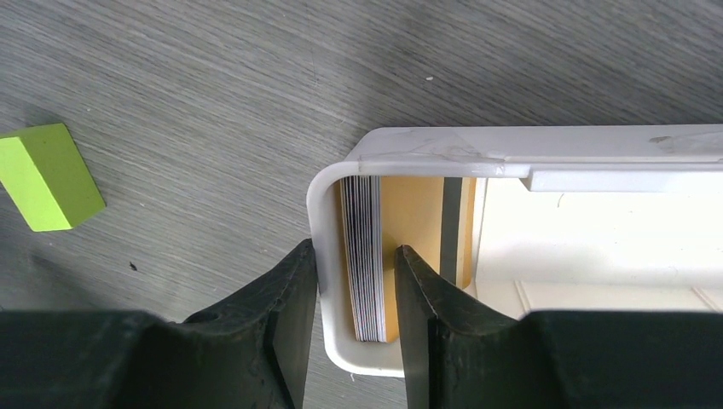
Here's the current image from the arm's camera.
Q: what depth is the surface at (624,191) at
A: 10.5 cm
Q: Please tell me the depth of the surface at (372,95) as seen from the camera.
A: 16.6 cm
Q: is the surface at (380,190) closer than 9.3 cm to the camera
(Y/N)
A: N
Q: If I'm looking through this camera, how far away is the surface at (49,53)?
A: 17.3 cm
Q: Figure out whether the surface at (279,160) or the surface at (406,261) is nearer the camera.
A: the surface at (406,261)
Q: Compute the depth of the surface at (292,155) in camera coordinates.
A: 18.3 cm
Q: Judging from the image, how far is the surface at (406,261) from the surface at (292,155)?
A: 9.4 cm
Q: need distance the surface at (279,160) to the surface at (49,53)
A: 11.8 cm
